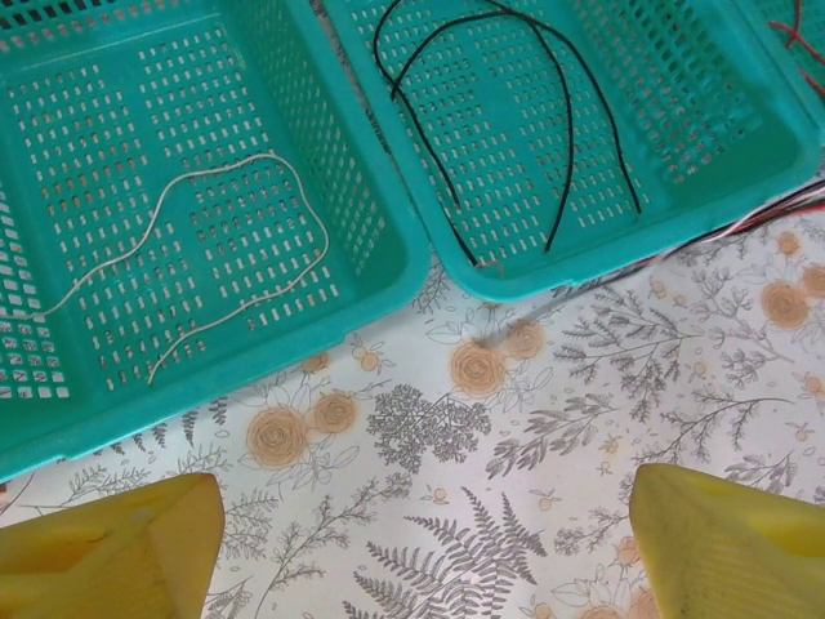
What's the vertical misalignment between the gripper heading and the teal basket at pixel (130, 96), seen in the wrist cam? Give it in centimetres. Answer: up by 5.3
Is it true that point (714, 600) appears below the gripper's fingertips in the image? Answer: yes
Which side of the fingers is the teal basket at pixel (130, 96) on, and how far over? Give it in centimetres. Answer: left by 22.6
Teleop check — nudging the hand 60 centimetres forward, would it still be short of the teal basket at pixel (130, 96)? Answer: no
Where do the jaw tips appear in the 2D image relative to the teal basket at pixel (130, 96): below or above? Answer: below
